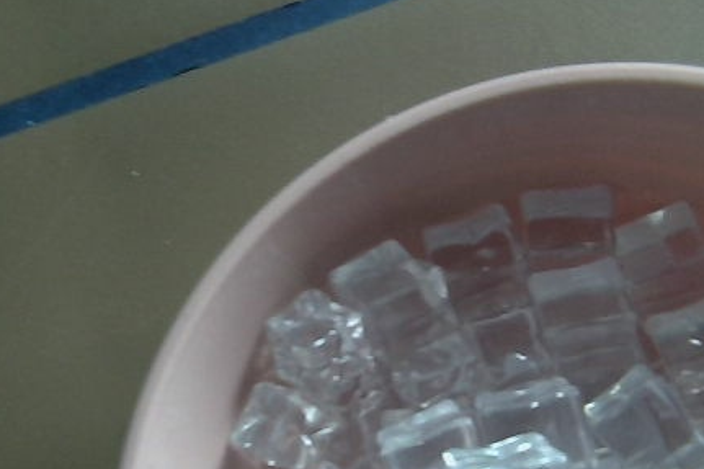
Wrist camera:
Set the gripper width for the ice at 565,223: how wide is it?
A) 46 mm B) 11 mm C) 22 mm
C)
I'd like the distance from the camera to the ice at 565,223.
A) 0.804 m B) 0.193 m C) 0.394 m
B)
